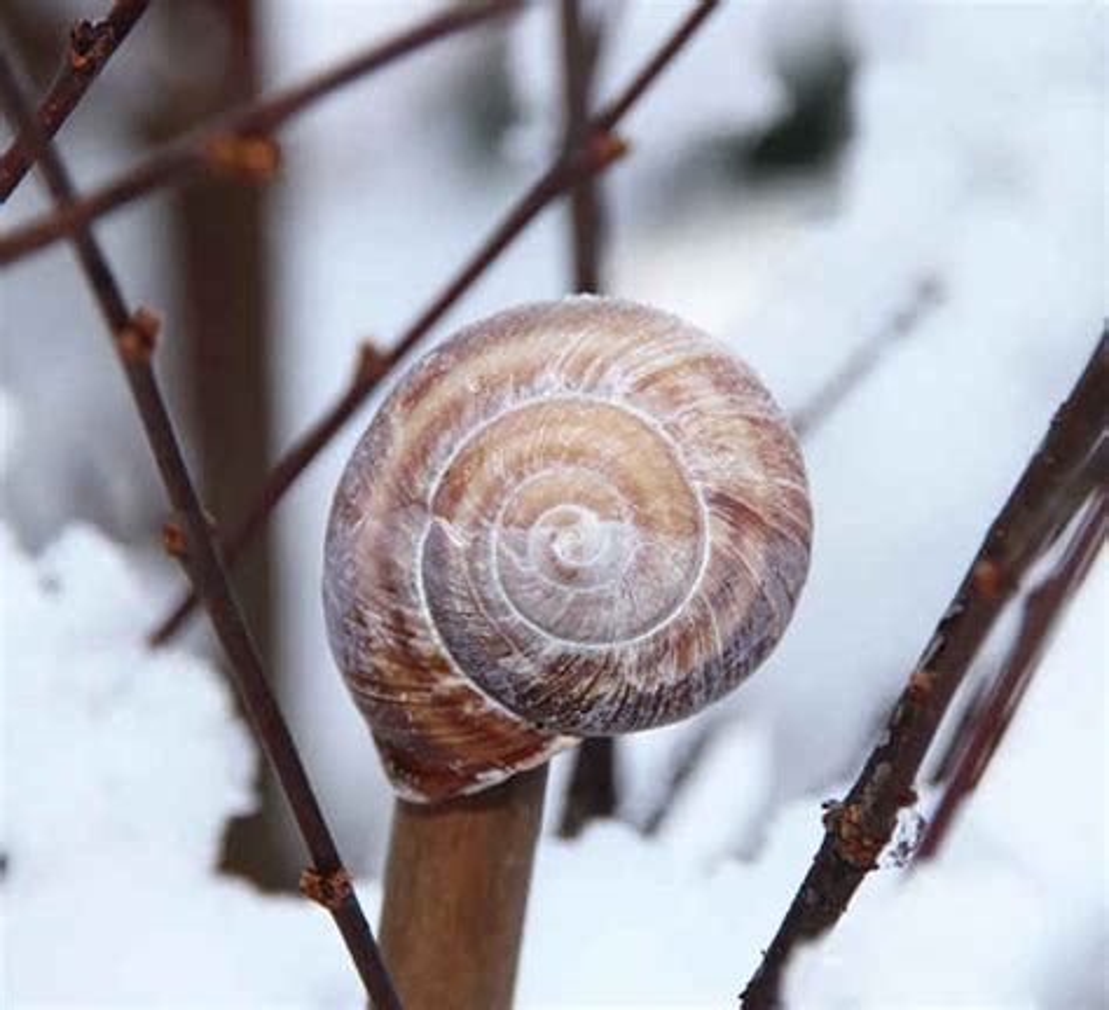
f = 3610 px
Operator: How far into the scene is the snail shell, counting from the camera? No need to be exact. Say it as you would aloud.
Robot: Twenty-six centimetres
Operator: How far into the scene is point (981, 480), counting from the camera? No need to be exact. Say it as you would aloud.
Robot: Thirty-four centimetres
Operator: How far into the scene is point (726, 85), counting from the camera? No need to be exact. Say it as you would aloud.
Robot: Thirty-eight centimetres
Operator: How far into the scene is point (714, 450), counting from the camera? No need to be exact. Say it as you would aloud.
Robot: Twenty-six centimetres
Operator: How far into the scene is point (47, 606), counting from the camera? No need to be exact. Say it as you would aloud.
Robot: Thirty-two centimetres
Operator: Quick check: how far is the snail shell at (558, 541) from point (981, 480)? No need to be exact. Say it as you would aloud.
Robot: Nine centimetres
